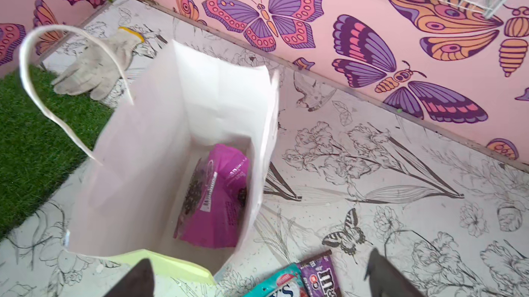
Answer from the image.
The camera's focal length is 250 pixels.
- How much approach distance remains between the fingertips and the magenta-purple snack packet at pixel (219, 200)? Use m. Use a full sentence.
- The remaining forward travel before the fingers are even with the magenta-purple snack packet at pixel (219, 200) is 0.20 metres.
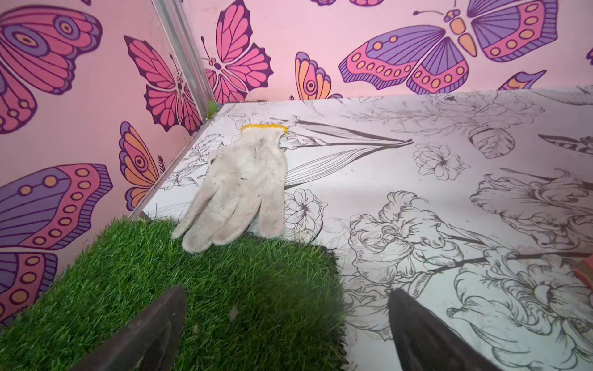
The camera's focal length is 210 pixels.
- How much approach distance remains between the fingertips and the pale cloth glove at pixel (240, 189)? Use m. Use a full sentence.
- The remaining forward travel before the fingers are even with the pale cloth glove at pixel (240, 189) is 0.17 metres.
